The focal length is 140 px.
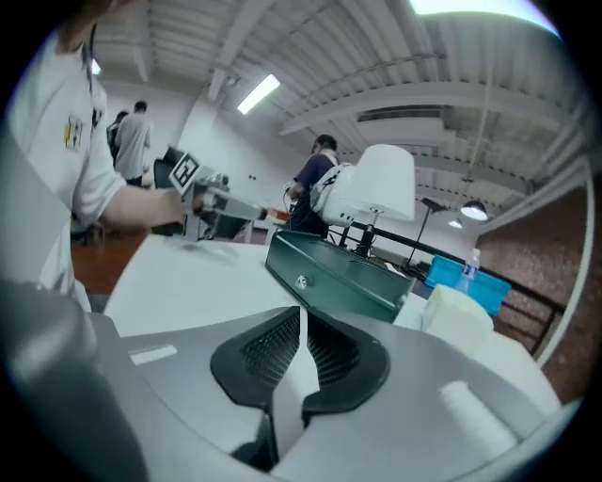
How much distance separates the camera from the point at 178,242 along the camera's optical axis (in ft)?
0.85

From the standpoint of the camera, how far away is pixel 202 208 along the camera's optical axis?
22.0cm

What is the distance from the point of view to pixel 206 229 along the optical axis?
0.24 metres

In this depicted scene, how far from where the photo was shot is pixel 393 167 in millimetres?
279

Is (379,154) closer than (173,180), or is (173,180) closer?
(173,180)

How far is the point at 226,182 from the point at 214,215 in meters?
0.08

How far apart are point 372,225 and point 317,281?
28.8 centimetres

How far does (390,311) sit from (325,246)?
20.0 centimetres

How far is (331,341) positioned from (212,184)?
28.2 centimetres

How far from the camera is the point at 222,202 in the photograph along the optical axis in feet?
0.71

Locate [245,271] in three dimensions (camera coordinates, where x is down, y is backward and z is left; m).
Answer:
(0.061, -0.246, 0.102)

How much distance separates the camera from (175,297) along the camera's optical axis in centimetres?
13.0

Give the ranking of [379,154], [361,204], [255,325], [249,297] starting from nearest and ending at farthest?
[255,325] → [249,297] → [379,154] → [361,204]

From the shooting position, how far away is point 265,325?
74 millimetres

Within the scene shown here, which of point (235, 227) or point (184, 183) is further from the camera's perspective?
point (235, 227)

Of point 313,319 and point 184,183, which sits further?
point 184,183

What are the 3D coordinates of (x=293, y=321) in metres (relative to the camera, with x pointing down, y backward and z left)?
(0.060, -0.094, 0.005)

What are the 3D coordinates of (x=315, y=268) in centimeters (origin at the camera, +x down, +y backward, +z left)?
(4.2, -19.3, -1.9)

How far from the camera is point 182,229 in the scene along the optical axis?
23.0cm

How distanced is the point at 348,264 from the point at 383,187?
0.20 metres

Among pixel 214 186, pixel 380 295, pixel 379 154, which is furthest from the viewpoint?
pixel 379 154

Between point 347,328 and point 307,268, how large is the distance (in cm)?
13.6

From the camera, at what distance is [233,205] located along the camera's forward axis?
21.9cm
